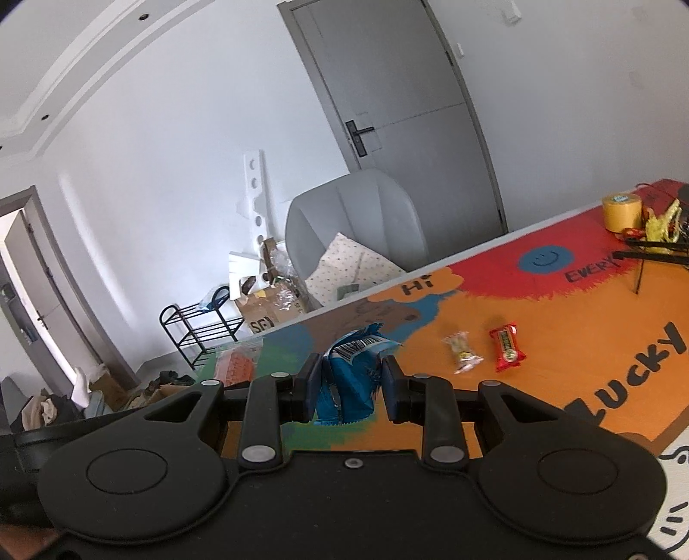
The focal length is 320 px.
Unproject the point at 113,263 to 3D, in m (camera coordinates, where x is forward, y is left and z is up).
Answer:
(2.067, 1.938, 0.167)

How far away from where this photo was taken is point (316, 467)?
5.4 centimetres

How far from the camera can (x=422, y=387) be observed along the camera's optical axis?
9.6cm

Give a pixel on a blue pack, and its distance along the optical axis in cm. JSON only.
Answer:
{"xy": [350, 379], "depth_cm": 12.4}

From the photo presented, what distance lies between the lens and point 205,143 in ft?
5.796

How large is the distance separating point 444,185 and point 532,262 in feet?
5.244

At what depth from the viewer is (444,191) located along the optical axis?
1.928m

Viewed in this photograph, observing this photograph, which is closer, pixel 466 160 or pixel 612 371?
pixel 612 371

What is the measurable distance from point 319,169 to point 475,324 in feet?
5.558

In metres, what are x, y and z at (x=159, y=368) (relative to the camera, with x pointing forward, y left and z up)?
(2.339, 1.677, -0.732)

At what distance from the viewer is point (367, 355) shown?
0.131 m

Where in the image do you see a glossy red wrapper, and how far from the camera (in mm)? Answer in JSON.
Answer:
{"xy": [507, 348], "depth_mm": 303}

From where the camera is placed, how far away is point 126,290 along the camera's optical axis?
2162 millimetres

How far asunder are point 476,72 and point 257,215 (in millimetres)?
1548

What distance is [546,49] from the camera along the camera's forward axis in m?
0.769

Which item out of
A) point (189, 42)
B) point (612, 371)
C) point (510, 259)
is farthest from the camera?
point (189, 42)

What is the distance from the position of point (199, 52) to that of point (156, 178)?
91.6 centimetres

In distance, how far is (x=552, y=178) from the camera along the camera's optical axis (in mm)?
1200

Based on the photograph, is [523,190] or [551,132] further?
[523,190]
